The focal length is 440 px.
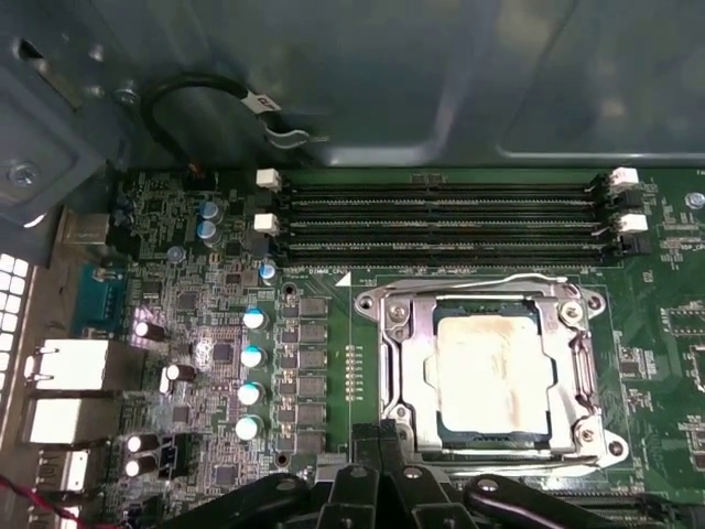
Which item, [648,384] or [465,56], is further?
[648,384]

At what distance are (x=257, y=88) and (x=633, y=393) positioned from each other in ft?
0.604

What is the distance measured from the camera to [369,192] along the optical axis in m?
0.193

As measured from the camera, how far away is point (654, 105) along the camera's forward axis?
0.518ft

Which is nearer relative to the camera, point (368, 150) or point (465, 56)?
point (465, 56)

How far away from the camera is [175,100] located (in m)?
0.154

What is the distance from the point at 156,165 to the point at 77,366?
95 mm

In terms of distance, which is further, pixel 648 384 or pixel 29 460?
pixel 648 384

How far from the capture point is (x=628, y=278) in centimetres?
18.3

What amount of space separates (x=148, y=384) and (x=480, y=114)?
16.7 cm

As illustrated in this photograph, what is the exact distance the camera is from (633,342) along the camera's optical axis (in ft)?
0.576

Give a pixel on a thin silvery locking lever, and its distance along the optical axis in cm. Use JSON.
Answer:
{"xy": [516, 278], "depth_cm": 18.1}

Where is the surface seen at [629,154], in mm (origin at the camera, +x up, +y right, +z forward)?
(50, 123, 190)

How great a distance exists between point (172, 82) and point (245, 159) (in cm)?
5.4

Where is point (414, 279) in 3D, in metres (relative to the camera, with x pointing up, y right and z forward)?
(-0.004, 0.027, 0.182)

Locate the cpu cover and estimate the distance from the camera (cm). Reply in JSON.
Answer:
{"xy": [402, 364], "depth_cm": 16.9}

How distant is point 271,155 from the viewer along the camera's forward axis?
0.629 feet

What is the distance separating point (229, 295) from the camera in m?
0.183

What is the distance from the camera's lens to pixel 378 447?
0.135 m
